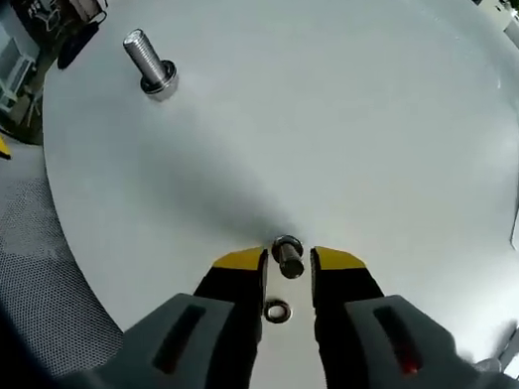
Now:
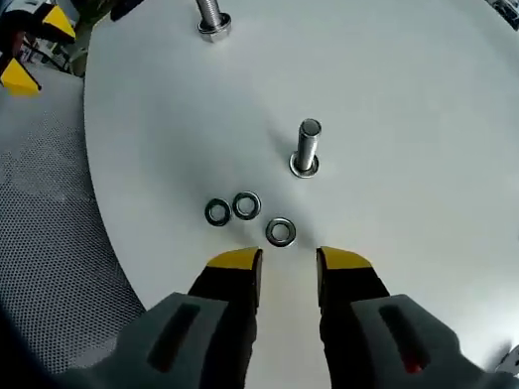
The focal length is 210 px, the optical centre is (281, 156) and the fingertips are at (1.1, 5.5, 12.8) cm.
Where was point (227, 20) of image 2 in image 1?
[173, 70]
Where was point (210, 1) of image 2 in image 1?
[147, 55]
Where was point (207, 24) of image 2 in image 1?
[150, 81]
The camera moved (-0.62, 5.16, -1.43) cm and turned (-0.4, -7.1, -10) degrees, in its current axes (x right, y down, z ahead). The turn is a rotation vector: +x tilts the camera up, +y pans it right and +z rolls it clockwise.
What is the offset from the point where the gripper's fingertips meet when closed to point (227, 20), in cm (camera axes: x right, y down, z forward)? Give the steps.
Match in image 1: (173, 70)
Lens distortion: too large to triangulate
Depth: about 17.8 cm
Right of the camera: about -5.5 cm
Down from the camera: about -14.1 cm
From the fingertips = (right, down, depth) - fingertips = (-5.5, -14.1, 17.8) - (1.1, 5.5, 12.8) = (-6.6, -19.6, 5.0) cm
Would the fingertips close on that exact spot? no
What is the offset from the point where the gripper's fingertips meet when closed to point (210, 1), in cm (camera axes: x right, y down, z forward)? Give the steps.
Match in image 1: (147, 55)
Lens distortion: too large to triangulate
Depth: about 14.8 cm
Right of the camera: about -6.6 cm
Down from the camera: about -14.5 cm
From the fingertips = (right, down, depth) - fingertips = (-6.6, -14.5, 14.8) - (1.1, 5.5, 12.8) = (-7.7, -20.0, 2.0) cm
Would the fingertips close on that exact spot? no
